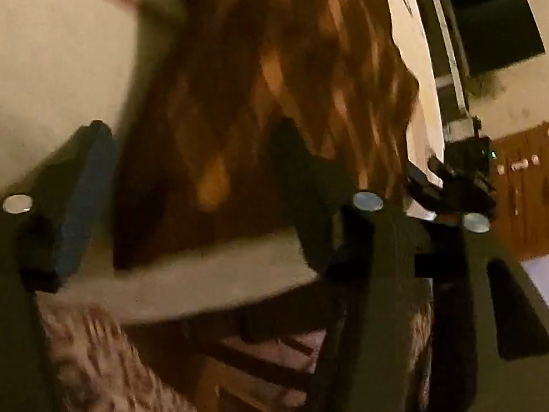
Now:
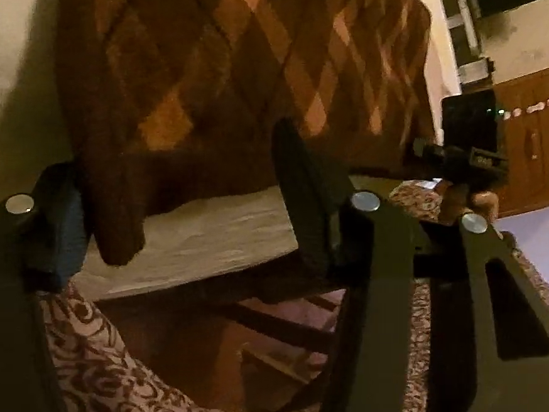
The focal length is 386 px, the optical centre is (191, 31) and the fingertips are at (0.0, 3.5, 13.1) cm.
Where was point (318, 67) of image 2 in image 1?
[320, 140]
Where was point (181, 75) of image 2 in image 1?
[226, 143]
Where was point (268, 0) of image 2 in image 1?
[287, 86]
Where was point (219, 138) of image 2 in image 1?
[245, 192]
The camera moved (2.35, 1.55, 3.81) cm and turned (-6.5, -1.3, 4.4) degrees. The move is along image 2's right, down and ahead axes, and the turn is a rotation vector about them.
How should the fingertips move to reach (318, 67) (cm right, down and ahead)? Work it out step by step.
Match in image 1: (320, 140)
Lens distortion: too large to triangulate
Estimated depth ~ 18.9 cm
Right of the camera ~ 6.5 cm
Down from the camera ~ 1.8 cm
From the fingertips = (right, down, depth) - fingertips = (6.5, 1.8, 18.9) - (0.0, 3.5, 13.1) = (6.5, -1.7, 5.8) cm
Between the fingers? no
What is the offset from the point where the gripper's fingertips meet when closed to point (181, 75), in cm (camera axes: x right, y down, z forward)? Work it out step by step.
Match in image 1: (226, 143)
Lens distortion: small
Corrected for the turn = (226, 143) rotated by (6.5, 1.3, -4.4) degrees = (240, 94)
Shift in x = 240 - 181 = 59 px
Pixels from centre = 240 - 191 = 49 px
Depth = (focal length * move right - pixels from centre * move ahead) / shift = (386 * 2.35 - 49 * 3.81) / 59 = (907.1 - 186.69) / 59 = 720.41 / 59 = 12.2 cm
Right of the camera = (x - centre x) * depth / focal length = (181 - 191) * 12.2 / 386 = -0.3 cm
Down from the camera = (y - centre y) * depth / focal length = (75 - 31) * 12.2 / 386 = 1.4 cm
From the fingertips = (right, down, depth) - fingertips = (-0.3, 1.4, 12.2) - (0.0, 3.5, 13.1) = (-0.3, -2.1, -0.9) cm
Between the fingers? no
